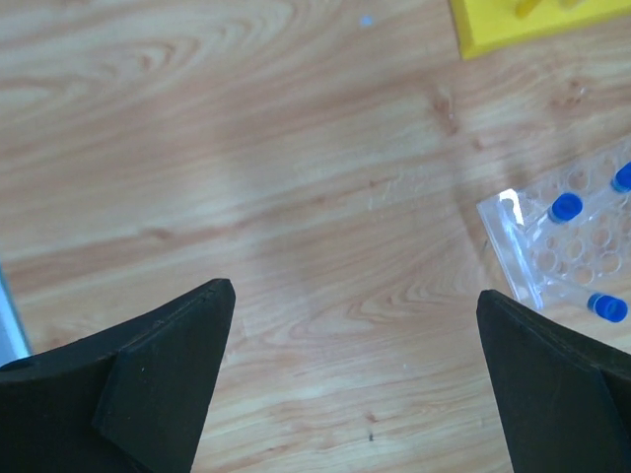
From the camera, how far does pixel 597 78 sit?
27.3 cm

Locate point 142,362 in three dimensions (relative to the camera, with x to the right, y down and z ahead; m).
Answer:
(-0.036, 0.027, 0.093)

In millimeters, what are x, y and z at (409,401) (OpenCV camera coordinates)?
(69, 120, 302)

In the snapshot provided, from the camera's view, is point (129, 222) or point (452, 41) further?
point (129, 222)

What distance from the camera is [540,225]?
0.277m

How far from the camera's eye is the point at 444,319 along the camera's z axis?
0.295 m

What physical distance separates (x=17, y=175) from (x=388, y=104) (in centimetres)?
25.6

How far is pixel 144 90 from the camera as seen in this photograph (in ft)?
0.966

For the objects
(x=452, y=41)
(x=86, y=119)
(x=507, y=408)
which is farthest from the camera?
(x=86, y=119)

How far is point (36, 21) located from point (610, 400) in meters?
0.365

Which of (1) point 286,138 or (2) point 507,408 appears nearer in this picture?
(2) point 507,408

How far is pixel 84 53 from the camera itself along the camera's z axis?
295 mm

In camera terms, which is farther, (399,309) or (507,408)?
(399,309)

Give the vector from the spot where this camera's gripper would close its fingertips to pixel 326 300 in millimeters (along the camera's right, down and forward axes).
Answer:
(-5, 25, 151)

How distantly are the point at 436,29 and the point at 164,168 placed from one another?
206 mm

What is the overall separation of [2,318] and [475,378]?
0.342 metres

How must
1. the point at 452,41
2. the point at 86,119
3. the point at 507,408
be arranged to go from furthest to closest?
the point at 86,119 → the point at 452,41 → the point at 507,408

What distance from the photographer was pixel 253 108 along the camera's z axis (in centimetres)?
29.1

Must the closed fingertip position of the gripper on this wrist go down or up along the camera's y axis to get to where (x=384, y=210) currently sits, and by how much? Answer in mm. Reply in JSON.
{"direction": "up", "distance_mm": 38}

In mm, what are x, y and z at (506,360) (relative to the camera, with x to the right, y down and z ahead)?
(54, 35, 116)

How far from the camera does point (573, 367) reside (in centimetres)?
7.9

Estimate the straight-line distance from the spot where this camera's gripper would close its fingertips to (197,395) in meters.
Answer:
0.059

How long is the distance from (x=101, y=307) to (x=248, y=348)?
10.7cm

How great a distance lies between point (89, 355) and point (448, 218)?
0.247 metres

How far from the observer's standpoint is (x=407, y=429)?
0.304m

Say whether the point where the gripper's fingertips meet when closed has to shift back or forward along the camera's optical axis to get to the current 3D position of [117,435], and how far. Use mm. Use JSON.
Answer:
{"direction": "back", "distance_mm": 64}

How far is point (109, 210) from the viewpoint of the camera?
0.996 feet
